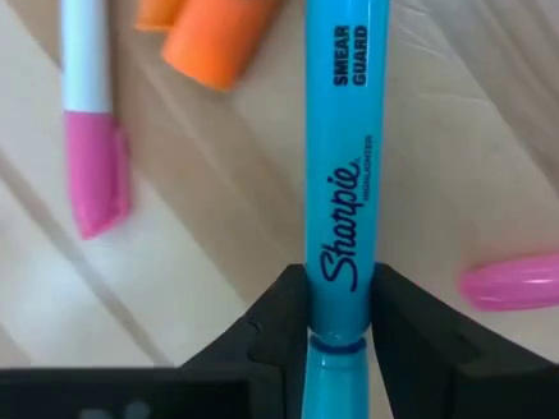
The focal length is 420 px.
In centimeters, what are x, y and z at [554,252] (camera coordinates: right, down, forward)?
(7.2, 1.1, 10.5)

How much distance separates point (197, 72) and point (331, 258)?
0.182 ft

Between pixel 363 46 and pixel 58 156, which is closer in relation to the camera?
pixel 363 46

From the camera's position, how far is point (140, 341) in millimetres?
146

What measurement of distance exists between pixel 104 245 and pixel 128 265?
1.0cm

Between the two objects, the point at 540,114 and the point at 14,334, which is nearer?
the point at 540,114

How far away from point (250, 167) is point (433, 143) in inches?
1.98

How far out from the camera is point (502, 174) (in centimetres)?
10.4

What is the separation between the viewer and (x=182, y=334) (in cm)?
14.1

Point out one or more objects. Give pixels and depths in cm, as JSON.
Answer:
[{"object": "light blue marker", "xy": [344, 127], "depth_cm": 8.7}]

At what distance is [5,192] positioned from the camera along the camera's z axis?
0.143 meters

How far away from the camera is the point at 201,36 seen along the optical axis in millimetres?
99

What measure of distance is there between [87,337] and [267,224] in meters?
0.082

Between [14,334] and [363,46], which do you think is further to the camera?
[14,334]

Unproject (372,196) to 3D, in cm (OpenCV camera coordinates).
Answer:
(2.1, -0.3, 9.2)

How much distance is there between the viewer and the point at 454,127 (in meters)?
0.104

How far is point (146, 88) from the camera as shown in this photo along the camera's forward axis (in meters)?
0.121

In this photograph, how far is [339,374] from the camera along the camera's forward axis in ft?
0.326
